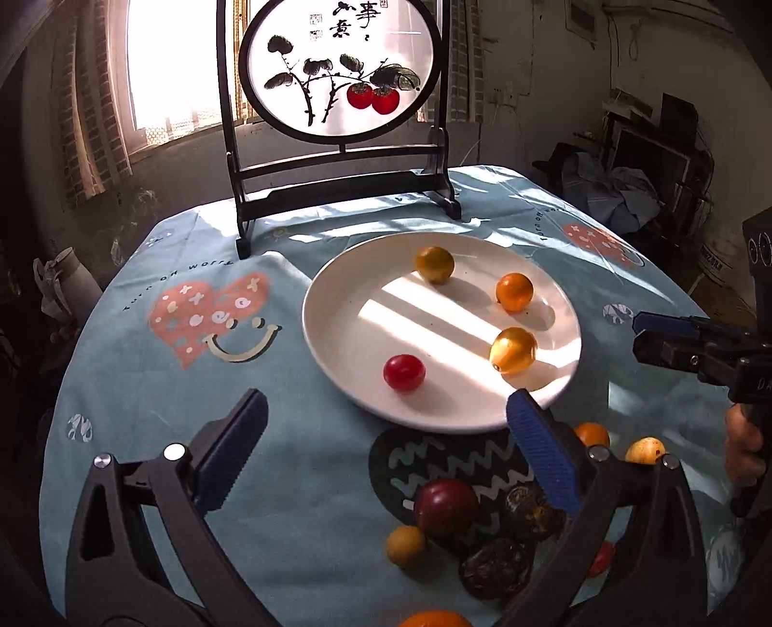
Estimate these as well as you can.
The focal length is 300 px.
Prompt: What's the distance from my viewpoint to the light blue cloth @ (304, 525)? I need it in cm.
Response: Approx. 14.6 cm.

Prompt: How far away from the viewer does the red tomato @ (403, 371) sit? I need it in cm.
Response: Approx. 20.8 cm.

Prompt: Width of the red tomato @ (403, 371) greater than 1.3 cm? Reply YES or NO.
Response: YES.

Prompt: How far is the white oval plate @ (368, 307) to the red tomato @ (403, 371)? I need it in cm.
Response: Approx. 10.1 cm.

